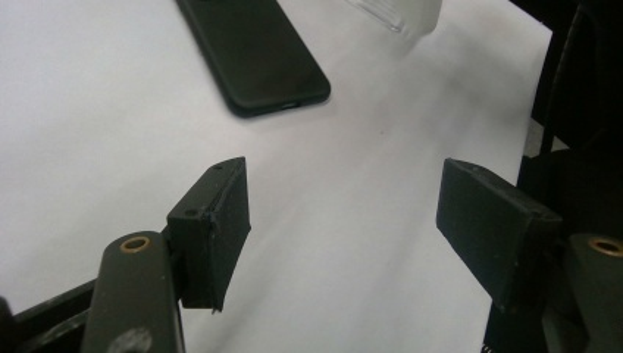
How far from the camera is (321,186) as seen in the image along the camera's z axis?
0.198 metres

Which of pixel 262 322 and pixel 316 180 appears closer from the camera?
pixel 262 322

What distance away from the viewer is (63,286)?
0.438 feet

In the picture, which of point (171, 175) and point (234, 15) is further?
point (234, 15)

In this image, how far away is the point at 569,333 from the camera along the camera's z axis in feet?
0.211

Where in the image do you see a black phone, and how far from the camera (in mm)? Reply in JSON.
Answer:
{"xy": [253, 50], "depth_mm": 220}

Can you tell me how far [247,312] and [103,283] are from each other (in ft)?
0.334

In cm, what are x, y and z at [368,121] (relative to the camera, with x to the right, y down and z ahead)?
(4.2, -4.1, 23.9)

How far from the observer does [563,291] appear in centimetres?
6.7

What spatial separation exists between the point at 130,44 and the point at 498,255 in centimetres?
22.9

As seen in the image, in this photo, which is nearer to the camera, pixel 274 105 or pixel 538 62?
pixel 274 105

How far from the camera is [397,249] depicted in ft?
0.639

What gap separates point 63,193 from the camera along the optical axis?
0.493 ft

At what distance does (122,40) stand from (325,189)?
160 millimetres

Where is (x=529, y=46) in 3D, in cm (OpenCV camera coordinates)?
(26.7, -16.0, 38.7)

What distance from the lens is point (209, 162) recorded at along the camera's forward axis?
181 millimetres

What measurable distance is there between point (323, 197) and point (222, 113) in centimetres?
8.2

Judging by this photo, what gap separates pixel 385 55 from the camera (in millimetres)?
286
